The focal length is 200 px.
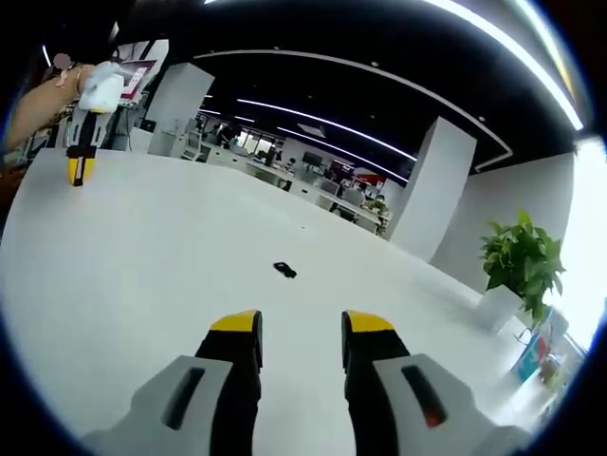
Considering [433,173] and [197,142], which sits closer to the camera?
[433,173]

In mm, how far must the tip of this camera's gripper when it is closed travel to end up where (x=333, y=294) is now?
141

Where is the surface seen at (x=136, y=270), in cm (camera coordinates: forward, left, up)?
(13.2, 15.3, -3.9)

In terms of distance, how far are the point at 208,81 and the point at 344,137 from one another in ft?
11.393

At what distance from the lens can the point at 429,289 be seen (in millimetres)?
468

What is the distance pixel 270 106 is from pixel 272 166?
2032mm

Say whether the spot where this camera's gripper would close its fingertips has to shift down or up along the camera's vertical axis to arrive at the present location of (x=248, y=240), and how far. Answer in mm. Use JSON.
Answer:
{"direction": "up", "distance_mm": 34}

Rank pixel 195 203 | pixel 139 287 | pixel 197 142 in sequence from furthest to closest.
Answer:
pixel 197 142 → pixel 195 203 → pixel 139 287

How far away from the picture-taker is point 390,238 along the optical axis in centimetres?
236.5

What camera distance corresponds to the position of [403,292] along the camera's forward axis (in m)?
0.370

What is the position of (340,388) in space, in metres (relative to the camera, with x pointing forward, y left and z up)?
(0.116, -0.029, -0.125)

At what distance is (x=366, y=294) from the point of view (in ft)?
0.977

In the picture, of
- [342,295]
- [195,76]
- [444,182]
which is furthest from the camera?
[195,76]

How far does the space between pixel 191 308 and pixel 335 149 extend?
4.428 meters

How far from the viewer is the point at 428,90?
1600 mm

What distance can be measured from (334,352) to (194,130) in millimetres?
3718

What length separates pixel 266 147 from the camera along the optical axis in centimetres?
423.3

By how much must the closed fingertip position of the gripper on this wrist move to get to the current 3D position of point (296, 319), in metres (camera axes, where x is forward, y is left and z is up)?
(0.055, 0.018, -0.036)

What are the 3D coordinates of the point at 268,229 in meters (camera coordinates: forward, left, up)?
(0.399, 0.069, -0.004)

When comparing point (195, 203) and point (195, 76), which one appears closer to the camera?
point (195, 203)

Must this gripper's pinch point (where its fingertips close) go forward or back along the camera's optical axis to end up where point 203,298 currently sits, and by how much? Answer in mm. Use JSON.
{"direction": "forward", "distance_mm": 25}

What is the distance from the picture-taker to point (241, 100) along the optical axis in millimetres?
4357

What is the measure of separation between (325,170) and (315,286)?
4.204 metres

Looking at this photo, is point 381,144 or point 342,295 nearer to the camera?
point 342,295

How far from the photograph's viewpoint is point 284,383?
10.8 cm

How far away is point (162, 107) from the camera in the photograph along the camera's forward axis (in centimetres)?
280.2

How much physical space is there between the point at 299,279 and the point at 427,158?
2.547 metres
